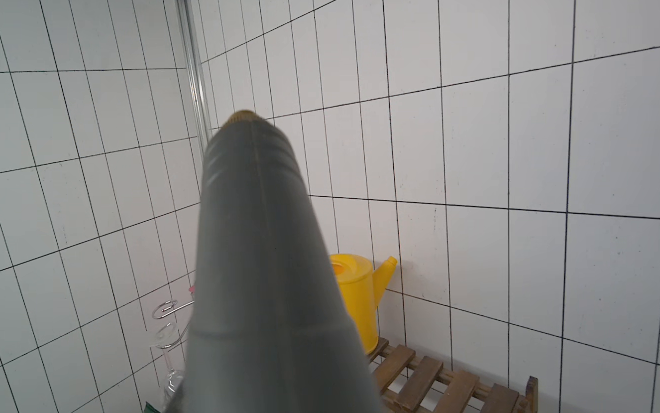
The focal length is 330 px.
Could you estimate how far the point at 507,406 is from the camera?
442 mm

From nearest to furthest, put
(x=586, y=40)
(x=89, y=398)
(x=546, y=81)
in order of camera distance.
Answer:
(x=586, y=40), (x=546, y=81), (x=89, y=398)

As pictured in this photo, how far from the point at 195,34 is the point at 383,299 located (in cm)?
75.0

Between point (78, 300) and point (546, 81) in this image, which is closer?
point (546, 81)

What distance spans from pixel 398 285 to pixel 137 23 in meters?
0.783

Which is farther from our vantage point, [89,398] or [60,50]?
[89,398]

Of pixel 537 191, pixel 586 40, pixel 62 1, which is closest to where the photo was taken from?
pixel 586 40

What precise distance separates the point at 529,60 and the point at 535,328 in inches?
12.95

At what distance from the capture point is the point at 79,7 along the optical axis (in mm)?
604

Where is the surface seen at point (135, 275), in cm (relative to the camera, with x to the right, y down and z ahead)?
(-47.7, 15.8, 74.2)

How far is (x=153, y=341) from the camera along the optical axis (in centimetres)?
79.4

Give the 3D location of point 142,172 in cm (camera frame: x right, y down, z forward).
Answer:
(-45.9, -7.7, 73.9)

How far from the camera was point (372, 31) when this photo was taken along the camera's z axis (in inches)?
21.50

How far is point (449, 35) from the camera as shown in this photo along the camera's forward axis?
486mm

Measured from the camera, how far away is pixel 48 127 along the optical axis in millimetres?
571

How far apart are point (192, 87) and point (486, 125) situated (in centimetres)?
69.0

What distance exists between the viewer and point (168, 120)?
78.8 centimetres

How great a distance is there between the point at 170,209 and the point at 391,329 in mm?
582

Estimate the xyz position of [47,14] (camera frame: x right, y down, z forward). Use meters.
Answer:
(-0.558, -0.357, 0.557)

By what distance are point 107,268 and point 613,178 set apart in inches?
34.12

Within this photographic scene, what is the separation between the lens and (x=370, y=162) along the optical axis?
23.94 inches

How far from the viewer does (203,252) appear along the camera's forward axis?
87 millimetres

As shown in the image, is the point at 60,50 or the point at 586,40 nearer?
the point at 586,40
